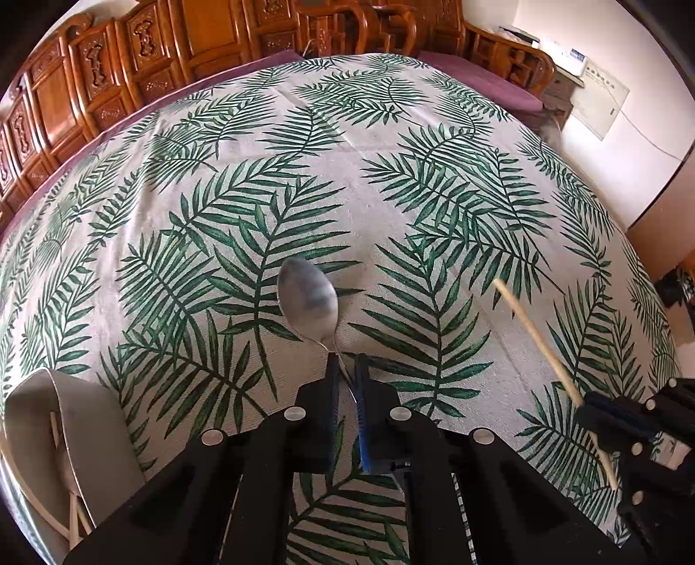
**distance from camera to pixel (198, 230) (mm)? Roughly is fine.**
Approx. 166 mm

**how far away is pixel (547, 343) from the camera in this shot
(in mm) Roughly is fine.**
Approx. 137 mm

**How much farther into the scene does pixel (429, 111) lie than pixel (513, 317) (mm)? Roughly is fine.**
Approx. 107 mm

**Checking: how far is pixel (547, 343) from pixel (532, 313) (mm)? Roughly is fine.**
Approx. 23 mm

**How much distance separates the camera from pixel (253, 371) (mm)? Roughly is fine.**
Approx. 128 mm

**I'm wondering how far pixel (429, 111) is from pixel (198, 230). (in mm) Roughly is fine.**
Approx. 280 mm

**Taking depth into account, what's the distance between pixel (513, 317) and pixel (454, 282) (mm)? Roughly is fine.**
Approx. 45 mm

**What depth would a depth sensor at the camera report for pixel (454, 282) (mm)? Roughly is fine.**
Approx. 153 mm

